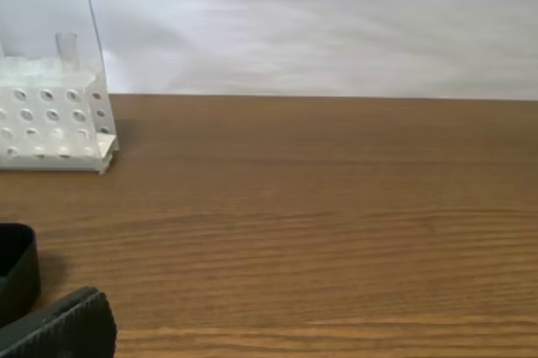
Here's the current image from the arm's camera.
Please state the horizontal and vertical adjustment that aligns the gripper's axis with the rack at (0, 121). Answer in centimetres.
Move 30.8 centimetres left and 8.1 centimetres down.
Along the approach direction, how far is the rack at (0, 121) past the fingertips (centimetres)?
Something like 31.0 centimetres.
